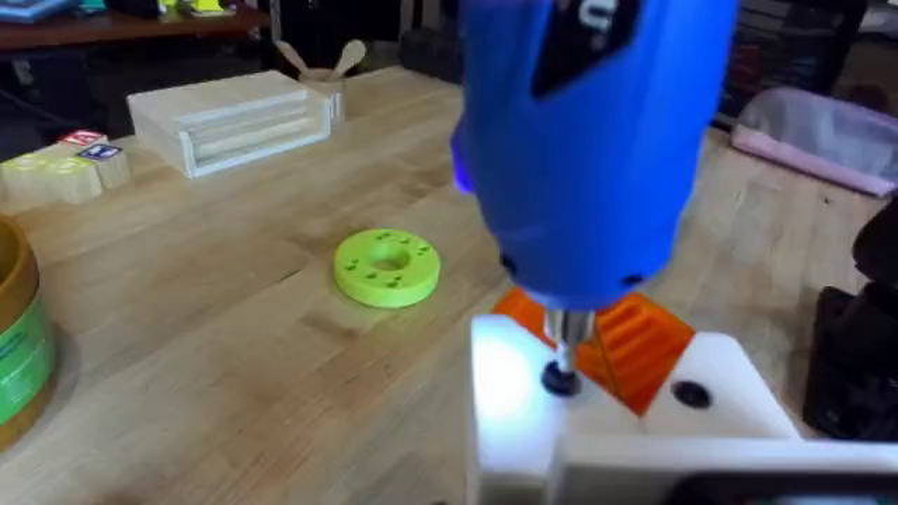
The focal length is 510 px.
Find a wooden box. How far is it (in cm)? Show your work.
Position in the image: (230, 125)
Opposite edges: (137, 141), (331, 106)
Size in pixels = √((331 - 137)² + (141 - 106)²) = 197 px
True size ≈ 22.1 cm
Distance = focal length × true size / size in pixels = 510 × 22.1 / 197 = 57.2 cm
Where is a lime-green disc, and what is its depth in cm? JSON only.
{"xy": [386, 267], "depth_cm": 45.0}
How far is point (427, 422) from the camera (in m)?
0.33
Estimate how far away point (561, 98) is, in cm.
7.9
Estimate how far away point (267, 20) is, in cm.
155.5
